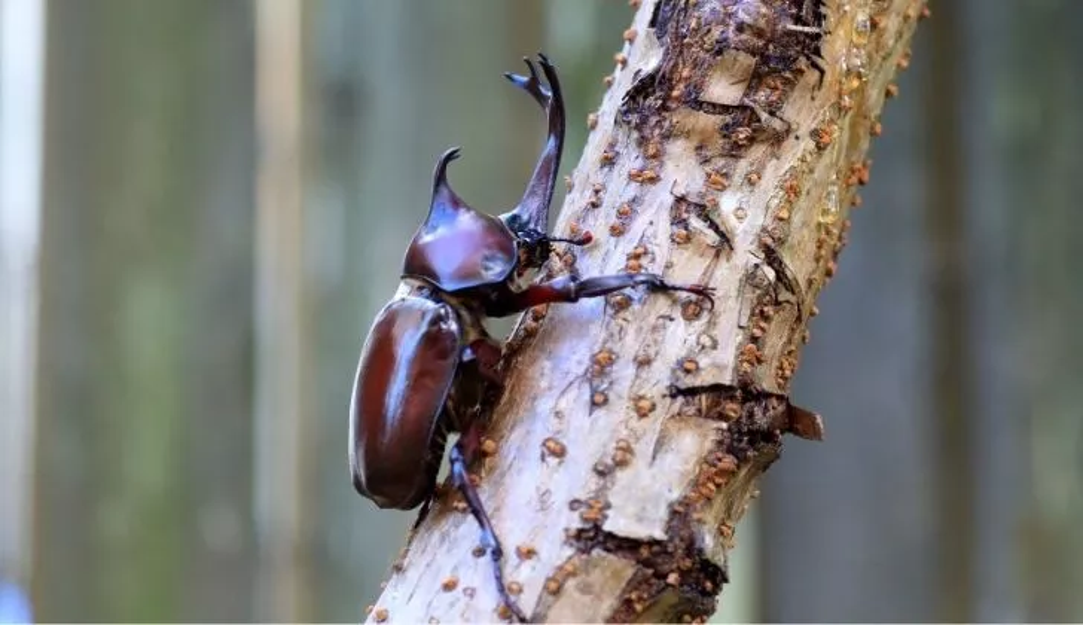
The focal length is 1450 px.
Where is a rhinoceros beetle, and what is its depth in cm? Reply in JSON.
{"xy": [452, 335], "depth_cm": 20.0}
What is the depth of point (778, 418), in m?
0.177
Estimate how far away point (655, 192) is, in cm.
18.1
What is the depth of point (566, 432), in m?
0.170
